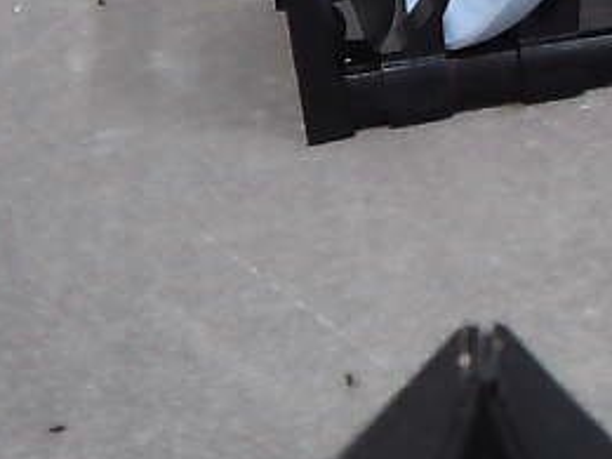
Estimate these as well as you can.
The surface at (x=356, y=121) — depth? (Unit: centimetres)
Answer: It's 37.5 cm away.
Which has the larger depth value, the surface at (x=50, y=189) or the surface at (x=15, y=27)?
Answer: The surface at (x=15, y=27) is further.
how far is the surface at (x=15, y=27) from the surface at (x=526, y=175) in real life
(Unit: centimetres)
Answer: It's about 23.6 cm.
